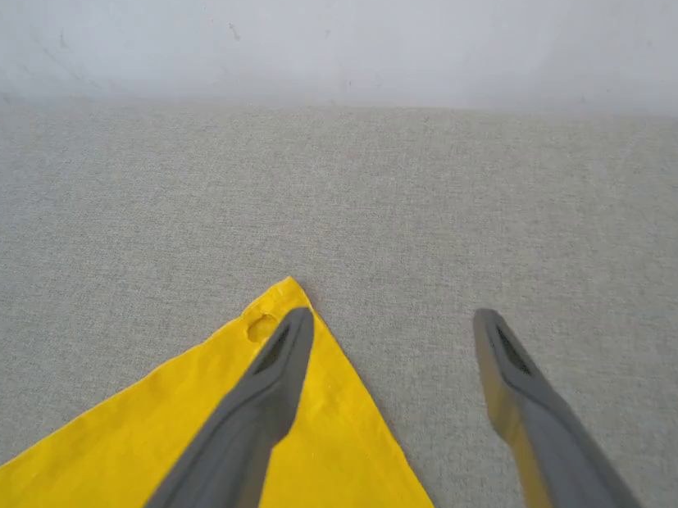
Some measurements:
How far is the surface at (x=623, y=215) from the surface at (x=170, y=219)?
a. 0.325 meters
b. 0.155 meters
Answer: a.
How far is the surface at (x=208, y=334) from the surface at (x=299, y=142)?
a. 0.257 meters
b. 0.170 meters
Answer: b.
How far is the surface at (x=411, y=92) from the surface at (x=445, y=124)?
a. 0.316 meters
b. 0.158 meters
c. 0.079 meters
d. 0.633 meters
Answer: b.
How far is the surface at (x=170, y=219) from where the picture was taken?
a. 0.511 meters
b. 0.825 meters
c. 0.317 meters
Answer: c.
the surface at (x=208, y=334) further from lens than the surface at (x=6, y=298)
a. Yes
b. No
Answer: b.
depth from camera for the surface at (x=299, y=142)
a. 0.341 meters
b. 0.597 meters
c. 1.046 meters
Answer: a.
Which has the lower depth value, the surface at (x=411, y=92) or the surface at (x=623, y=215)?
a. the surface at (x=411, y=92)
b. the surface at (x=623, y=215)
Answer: b.
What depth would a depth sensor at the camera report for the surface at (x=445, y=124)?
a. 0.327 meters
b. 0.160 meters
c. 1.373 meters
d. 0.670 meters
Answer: a.
